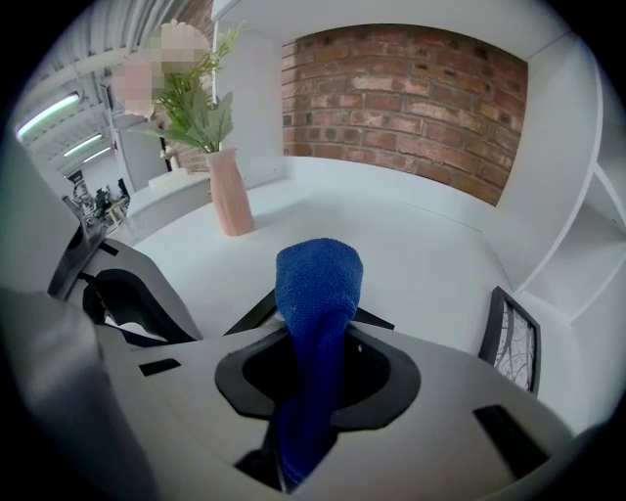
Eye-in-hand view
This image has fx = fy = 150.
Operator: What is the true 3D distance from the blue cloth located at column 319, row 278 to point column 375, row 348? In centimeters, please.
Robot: My estimate is 5.2 cm.
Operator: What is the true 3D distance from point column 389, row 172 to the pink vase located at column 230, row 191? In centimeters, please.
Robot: My estimate is 38.3 cm.
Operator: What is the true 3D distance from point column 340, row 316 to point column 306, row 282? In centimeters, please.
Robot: My estimate is 3.1 cm.
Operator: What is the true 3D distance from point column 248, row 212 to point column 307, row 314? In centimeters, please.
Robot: My estimate is 20.2 cm.
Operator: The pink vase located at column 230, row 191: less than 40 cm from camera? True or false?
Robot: true
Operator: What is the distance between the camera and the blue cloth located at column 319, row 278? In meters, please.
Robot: I'd say 0.095 m.
